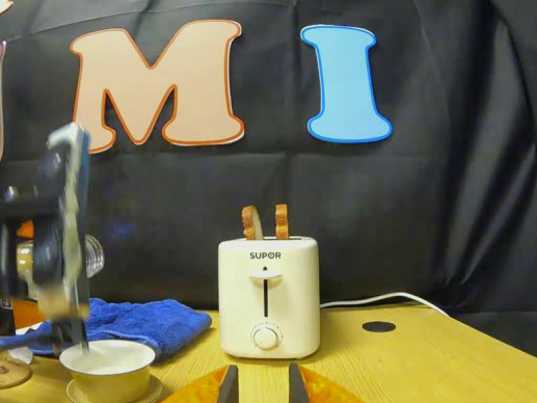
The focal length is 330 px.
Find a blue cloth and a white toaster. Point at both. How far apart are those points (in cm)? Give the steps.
Blue cloth: pixel (159, 323), depth ≈ 41.7 cm
White toaster: pixel (265, 266), depth ≈ 38.1 cm
Offset in the image plane ≈ 17.5 cm
Depth offset = 41.7 − 38.1 = 3.6 cm
Distance = √(offset in the image plane² + depth offset²) = √(17.5² + 3.6²) = 17.9 cm
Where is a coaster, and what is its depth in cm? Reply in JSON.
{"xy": [76, 394], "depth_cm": 23.9}
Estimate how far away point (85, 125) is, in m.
0.56
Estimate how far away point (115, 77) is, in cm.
56.0
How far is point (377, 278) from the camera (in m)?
0.62
